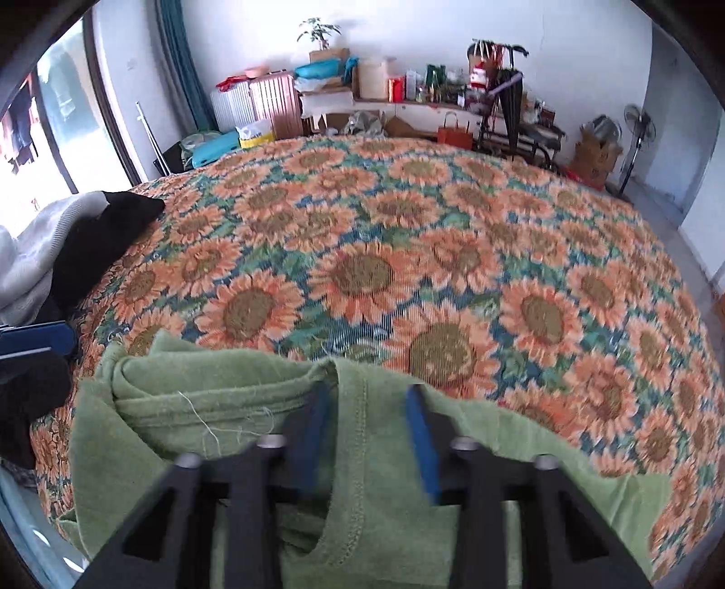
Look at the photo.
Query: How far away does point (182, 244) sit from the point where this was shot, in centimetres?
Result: 23.8
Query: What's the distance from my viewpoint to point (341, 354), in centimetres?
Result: 16.7
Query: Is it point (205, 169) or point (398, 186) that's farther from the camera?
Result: point (205, 169)
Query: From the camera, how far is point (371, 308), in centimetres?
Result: 18.5
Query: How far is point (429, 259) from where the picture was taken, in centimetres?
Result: 21.0
